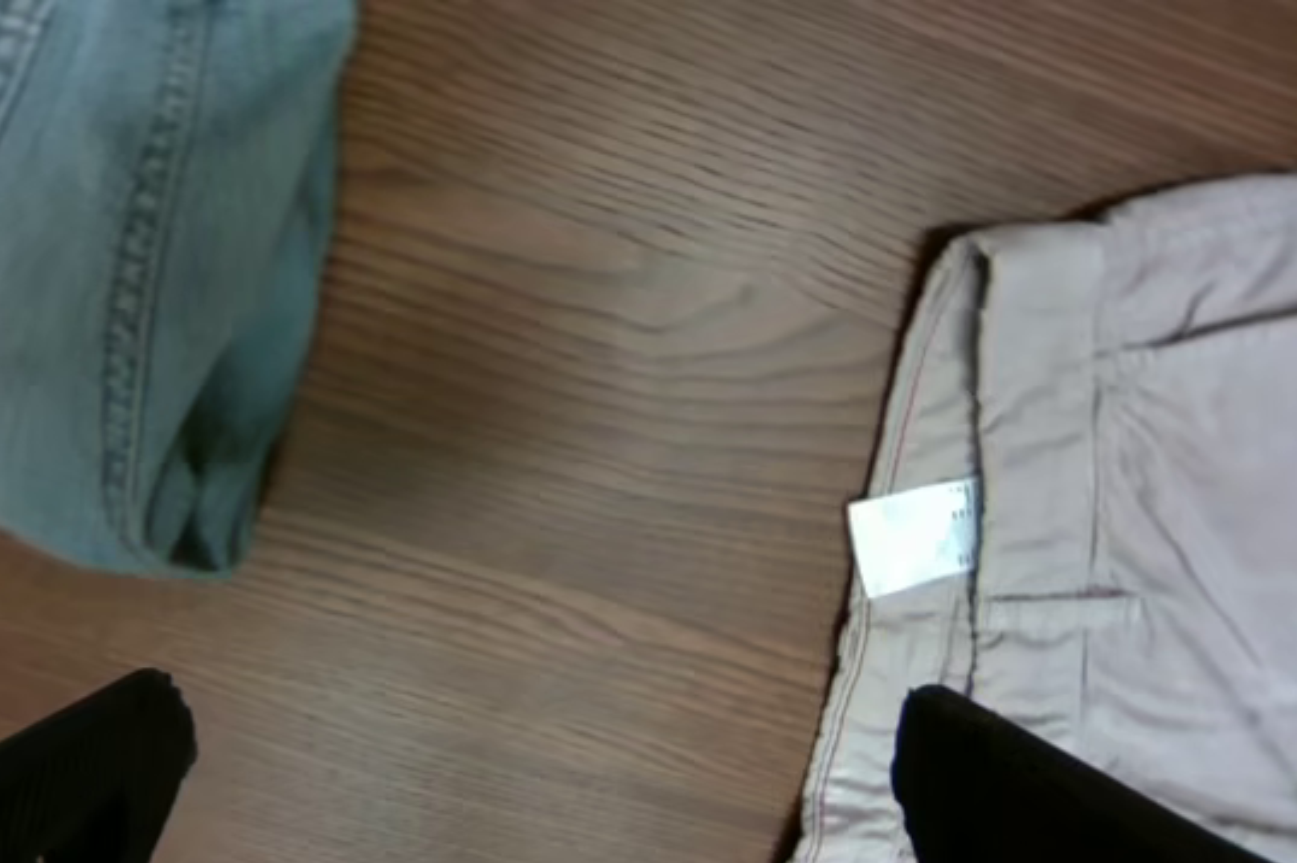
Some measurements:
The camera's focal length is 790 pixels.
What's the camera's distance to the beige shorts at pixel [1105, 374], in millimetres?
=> 272 mm
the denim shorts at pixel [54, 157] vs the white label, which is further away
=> The white label
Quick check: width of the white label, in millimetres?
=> 46 mm
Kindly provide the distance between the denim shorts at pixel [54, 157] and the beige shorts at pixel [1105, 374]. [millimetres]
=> 336 mm
